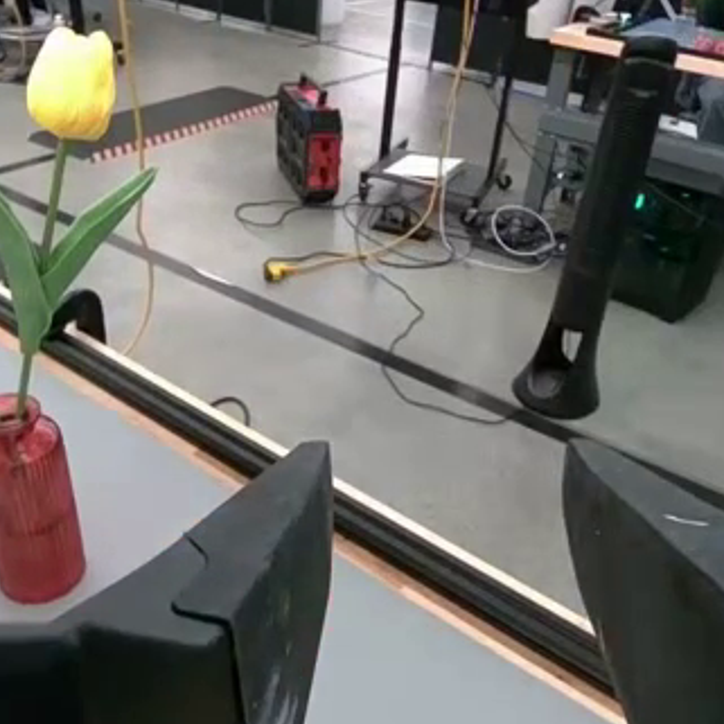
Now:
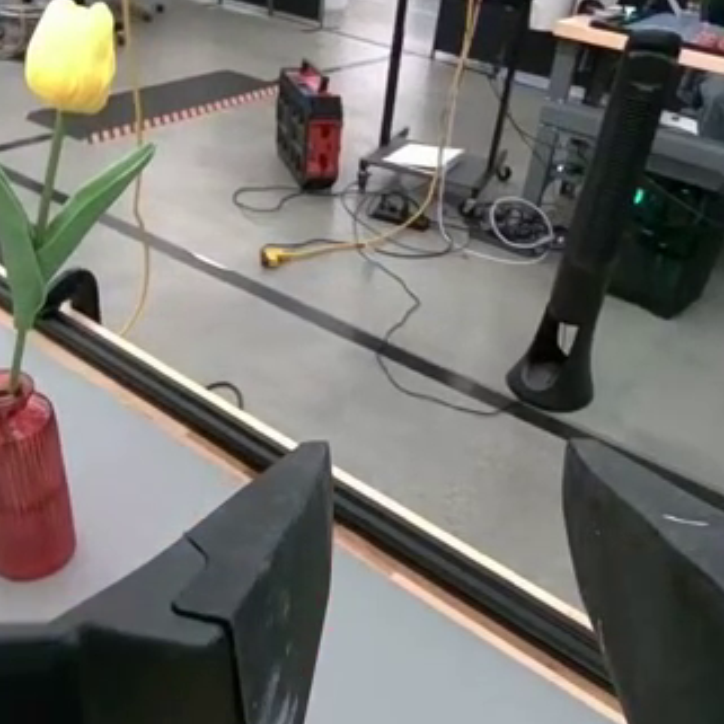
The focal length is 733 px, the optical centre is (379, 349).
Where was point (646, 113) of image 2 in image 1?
[644, 119]
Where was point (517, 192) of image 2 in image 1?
[518, 200]
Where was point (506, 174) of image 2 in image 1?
[506, 183]
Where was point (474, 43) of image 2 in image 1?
[471, 54]
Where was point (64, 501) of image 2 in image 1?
[72, 524]
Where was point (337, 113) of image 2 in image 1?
[336, 127]
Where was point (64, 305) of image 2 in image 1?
[69, 326]
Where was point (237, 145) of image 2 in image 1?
[238, 160]
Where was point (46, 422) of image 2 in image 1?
[53, 445]
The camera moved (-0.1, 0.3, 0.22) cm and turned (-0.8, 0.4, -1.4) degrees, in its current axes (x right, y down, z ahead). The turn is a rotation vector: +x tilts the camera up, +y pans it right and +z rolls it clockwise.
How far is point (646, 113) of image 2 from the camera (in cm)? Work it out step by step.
In image 1: (644, 119)
Lens distortion: small
Without the rotation = (644, 119) rotated by (0.8, -0.4, 1.4) degrees = (645, 115)
Disparity in y = 115 - 113 = 2 px, too small to triangulate
Depth ~ 172.5 cm
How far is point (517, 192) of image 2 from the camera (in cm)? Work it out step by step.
In image 1: (518, 200)
Lens distortion: small
Without the rotation = (518, 200) rotated by (0.8, -0.4, 1.4) degrees = (517, 193)
Disparity in y = 193 - 192 = 1 px, too small to triangulate
Depth ~ 338.6 cm
